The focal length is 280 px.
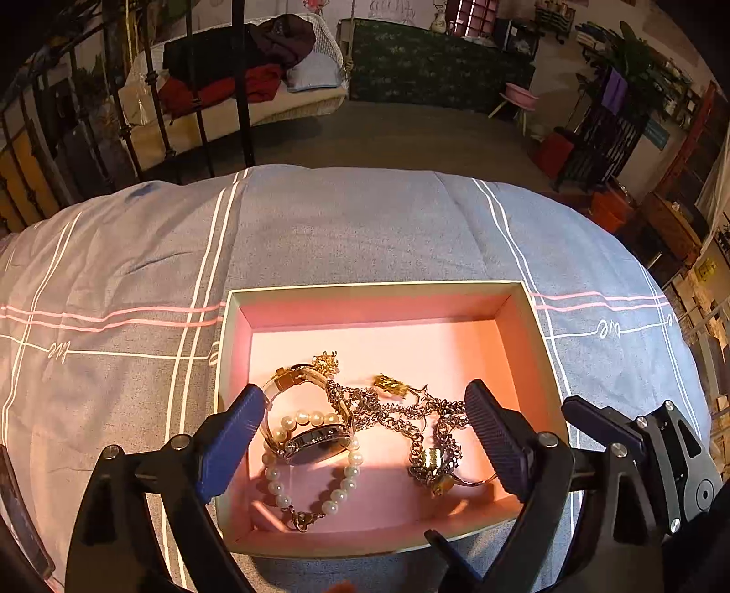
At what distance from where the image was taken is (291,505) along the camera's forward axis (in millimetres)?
136

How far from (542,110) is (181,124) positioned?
9.934ft

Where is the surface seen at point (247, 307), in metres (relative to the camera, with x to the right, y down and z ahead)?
(-0.076, 0.000, 0.170)

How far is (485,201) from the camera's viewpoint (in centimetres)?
30.7

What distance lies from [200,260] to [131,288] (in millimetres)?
86

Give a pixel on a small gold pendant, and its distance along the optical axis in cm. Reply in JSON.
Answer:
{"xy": [431, 459], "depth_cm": 15.9}

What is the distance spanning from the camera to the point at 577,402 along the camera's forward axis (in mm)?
106

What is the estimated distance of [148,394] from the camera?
16.3 cm

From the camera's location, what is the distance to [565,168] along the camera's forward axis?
1.25m

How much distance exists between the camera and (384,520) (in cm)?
13.6

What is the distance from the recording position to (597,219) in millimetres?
1332

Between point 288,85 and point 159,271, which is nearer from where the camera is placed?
point 159,271

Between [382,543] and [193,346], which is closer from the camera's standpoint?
[382,543]

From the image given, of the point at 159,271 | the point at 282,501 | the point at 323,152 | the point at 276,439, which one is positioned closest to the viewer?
the point at 282,501

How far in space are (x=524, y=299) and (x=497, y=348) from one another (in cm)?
4.8

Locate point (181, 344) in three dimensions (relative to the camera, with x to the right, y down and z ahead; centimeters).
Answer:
(-14.8, 3.0, 19.1)

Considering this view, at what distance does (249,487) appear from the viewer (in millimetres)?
138

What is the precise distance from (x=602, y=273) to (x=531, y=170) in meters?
1.72
